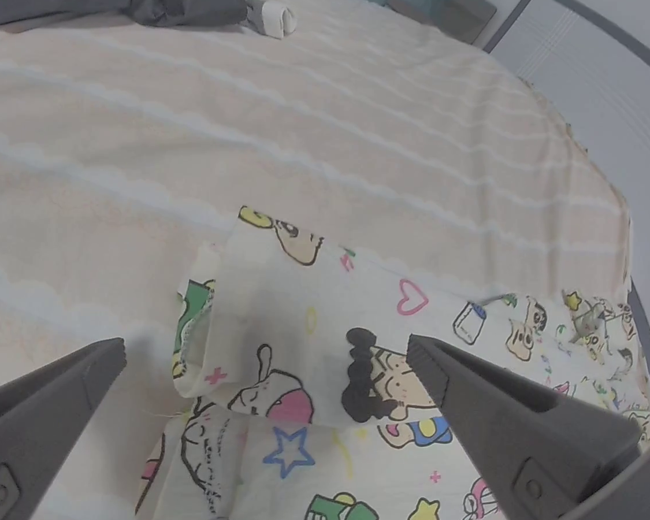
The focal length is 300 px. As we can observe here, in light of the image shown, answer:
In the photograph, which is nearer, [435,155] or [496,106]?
[435,155]

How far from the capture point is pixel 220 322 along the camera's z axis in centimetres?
10.7

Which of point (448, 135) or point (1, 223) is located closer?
point (1, 223)

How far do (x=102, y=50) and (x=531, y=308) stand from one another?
457mm

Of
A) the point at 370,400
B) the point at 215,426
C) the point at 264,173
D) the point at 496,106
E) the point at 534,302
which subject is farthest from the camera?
the point at 496,106

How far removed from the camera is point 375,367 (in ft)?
0.47

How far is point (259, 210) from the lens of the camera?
18.5cm

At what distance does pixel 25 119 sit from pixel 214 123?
0.14 metres

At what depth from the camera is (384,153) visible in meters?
0.29

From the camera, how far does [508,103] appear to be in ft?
1.74

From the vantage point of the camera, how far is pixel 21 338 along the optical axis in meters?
0.09

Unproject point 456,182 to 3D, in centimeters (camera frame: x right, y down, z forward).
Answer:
(15.7, -8.5, 33.8)

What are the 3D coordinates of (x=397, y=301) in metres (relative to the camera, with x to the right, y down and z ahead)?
(0.040, 0.023, 0.169)

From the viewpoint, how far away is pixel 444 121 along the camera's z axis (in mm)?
420

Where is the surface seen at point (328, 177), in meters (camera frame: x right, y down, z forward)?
(0.004, -0.065, 0.232)

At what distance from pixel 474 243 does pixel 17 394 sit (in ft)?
1.09

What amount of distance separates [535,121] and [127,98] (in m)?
0.69

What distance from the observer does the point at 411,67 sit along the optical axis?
50.6cm

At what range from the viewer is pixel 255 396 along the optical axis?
0.365ft

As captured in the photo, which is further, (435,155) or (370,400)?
(435,155)

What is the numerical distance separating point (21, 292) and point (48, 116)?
0.405 feet

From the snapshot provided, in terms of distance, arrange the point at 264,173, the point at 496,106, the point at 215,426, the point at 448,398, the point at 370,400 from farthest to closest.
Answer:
1. the point at 496,106
2. the point at 264,173
3. the point at 370,400
4. the point at 215,426
5. the point at 448,398

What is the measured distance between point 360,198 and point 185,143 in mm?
140
